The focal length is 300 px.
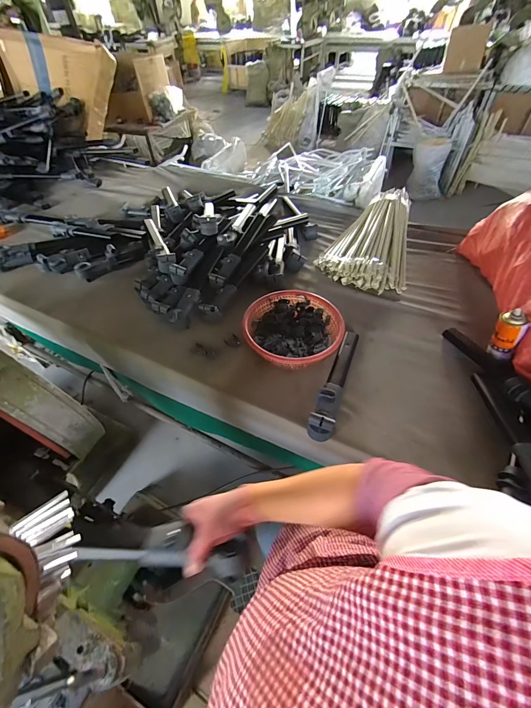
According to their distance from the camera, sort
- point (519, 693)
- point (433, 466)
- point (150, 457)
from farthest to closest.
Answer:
point (150, 457), point (433, 466), point (519, 693)

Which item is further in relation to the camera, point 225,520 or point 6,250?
point 6,250

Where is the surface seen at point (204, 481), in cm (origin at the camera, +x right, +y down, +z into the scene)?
(-30.3, 63.2, 147.2)

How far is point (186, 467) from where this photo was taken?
1.50 metres

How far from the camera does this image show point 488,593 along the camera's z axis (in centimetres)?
14.7

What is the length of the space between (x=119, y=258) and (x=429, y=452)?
1.36 meters

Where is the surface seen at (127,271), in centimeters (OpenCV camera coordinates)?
(-60.6, -36.3, 130.4)

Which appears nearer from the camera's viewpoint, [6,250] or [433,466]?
[433,466]

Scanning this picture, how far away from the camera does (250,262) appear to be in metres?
1.14

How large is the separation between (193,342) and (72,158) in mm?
1890

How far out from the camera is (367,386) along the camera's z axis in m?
0.88

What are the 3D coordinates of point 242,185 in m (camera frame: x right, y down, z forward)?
(-0.138, -1.012, 1.785)

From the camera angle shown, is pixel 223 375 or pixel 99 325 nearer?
pixel 223 375

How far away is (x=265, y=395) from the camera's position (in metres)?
0.87

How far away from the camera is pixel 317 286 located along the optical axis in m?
1.16

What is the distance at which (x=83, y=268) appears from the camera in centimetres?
123.9

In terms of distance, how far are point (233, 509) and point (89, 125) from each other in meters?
2.73

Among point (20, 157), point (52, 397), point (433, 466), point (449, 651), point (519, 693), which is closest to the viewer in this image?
point (519, 693)

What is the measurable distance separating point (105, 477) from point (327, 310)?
51.05 inches

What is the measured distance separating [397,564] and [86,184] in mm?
2404

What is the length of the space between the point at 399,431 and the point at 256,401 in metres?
0.40

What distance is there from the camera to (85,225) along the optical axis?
1460 millimetres

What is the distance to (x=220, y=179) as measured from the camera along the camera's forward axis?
1.81 metres
